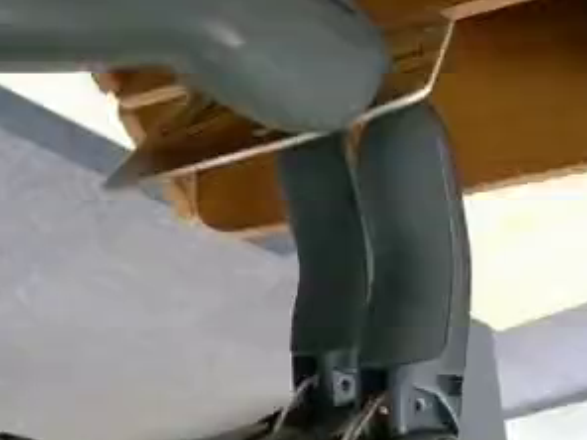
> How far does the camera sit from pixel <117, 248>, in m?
2.113 m
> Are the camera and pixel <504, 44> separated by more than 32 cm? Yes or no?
no
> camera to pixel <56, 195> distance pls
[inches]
74.8 in
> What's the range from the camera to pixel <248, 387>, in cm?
297.6 cm
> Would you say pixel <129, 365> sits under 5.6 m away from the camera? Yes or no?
yes
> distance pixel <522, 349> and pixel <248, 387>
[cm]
94.7 cm
